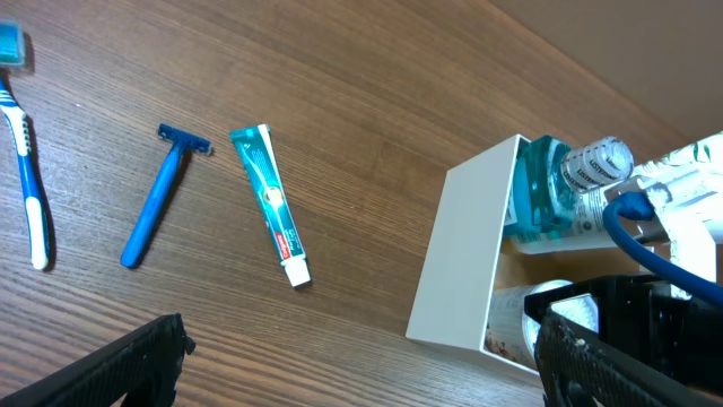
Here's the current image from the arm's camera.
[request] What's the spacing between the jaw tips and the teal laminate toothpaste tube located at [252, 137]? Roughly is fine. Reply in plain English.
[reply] About 0.26 metres from the teal laminate toothpaste tube.
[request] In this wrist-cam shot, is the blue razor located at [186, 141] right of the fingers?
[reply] No
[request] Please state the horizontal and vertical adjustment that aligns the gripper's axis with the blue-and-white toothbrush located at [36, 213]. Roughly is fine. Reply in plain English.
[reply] Go 0.22 metres to the left and 0.04 metres down.
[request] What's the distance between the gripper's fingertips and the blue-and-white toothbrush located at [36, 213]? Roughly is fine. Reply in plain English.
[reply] 0.27 metres in a straight line.
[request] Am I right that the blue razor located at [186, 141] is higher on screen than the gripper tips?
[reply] Yes.
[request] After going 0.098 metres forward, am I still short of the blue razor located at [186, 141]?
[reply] Yes
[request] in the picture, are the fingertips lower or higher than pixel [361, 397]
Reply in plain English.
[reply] In the picture, the fingertips appear higher than pixel [361, 397].
